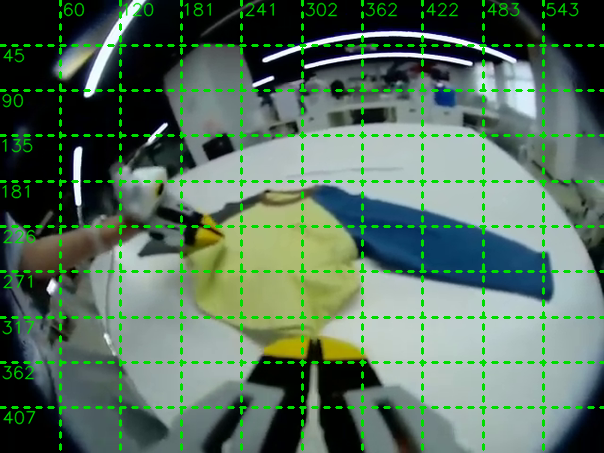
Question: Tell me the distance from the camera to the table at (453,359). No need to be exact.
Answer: 12 cm

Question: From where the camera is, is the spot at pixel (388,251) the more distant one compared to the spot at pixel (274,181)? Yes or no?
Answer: No

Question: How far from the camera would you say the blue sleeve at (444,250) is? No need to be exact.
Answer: 21 cm

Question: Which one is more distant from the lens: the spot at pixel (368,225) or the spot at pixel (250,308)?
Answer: The spot at pixel (368,225)

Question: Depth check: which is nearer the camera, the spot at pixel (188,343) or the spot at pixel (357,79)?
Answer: The spot at pixel (188,343)

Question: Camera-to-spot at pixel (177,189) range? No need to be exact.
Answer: 96 cm

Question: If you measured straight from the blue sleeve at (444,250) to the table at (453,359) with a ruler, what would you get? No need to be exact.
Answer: 14 cm

